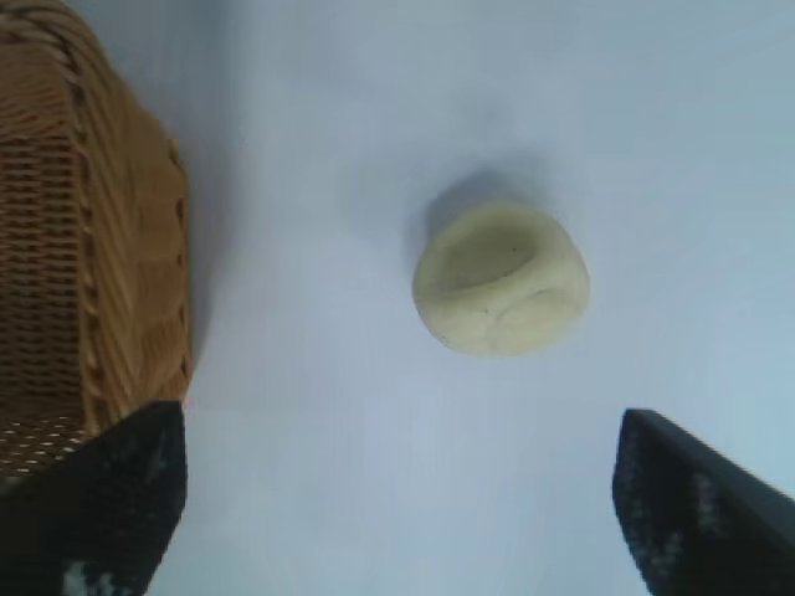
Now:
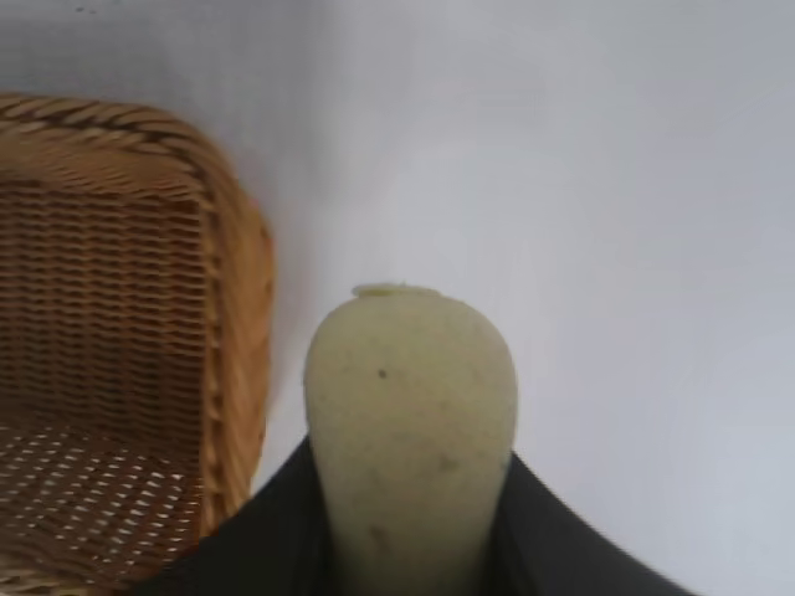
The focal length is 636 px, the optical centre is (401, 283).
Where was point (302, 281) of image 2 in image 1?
[199, 213]
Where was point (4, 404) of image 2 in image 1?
out of view
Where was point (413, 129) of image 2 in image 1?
[286, 39]
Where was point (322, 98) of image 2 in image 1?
[196, 24]
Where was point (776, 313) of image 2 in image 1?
[666, 162]
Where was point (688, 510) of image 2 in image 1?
[611, 387]
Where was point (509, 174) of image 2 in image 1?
[385, 67]
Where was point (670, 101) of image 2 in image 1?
out of view
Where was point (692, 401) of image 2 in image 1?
[596, 269]
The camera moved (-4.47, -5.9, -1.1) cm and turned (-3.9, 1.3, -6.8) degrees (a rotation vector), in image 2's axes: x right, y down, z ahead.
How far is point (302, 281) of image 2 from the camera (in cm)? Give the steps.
Match in image 1: (199, 213)
Lens distortion: small
Corrected for the turn = (199, 213) rotated by (3.9, -1.3, 6.8) degrees = (193, 143)
Parallax in y = 143 - 281 = -138 px
Pixels from centre = 143 - 283 = -140 px
Depth = (focal length * move down - pixels from centre * move ahead) / parallax = (636 * (-5.9) - (-140) * (-1.1)) / (-138) = (-3752.4 - 154) / (-138) = -3906.4 / (-138) = 28.3 cm
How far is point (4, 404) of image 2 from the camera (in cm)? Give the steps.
Match in image 1: out of view, so can't triangulate
Estimated depth: about 33.8 cm
